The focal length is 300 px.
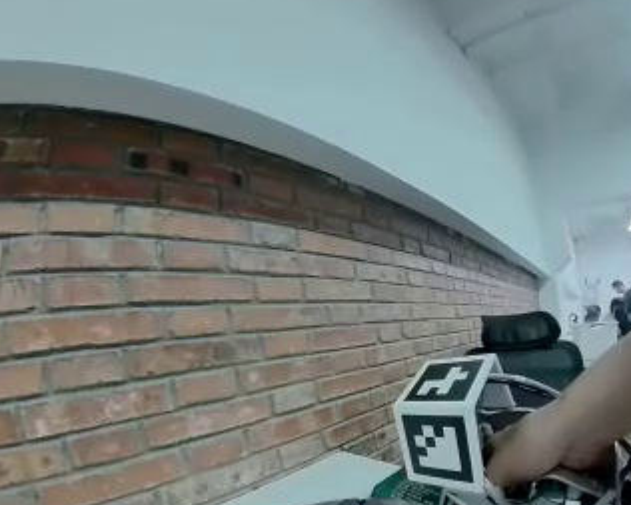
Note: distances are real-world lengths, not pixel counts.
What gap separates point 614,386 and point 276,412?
558 millimetres

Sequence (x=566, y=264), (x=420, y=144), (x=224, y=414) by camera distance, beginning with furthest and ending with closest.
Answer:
(x=566, y=264)
(x=420, y=144)
(x=224, y=414)

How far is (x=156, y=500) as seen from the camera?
35.3 cm

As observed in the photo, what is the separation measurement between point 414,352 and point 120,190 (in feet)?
2.850

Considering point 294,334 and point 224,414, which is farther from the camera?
point 294,334

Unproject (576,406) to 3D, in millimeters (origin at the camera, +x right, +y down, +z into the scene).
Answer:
(160, 83, 125)

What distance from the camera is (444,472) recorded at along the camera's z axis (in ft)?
0.500

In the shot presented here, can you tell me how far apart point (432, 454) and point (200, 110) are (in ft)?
1.927

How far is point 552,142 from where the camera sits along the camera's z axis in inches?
103.18

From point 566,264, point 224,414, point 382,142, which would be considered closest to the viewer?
point 224,414

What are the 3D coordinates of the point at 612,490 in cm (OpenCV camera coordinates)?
(19.0, 13.6, 9.3)

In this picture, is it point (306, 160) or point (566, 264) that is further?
point (566, 264)

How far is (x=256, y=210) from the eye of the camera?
2.159 feet

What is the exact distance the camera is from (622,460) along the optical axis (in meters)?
0.104

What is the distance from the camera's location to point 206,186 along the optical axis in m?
0.600

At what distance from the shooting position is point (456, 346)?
3.580 ft

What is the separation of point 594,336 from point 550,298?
48.77 inches

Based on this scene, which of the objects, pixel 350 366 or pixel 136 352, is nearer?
pixel 136 352

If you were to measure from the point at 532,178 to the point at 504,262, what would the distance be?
148.4 centimetres

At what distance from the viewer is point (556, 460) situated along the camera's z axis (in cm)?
12.2

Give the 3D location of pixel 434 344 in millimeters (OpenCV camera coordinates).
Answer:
(425, 314, 982)

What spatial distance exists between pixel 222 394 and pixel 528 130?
3661 millimetres

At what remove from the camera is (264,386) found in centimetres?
54.6
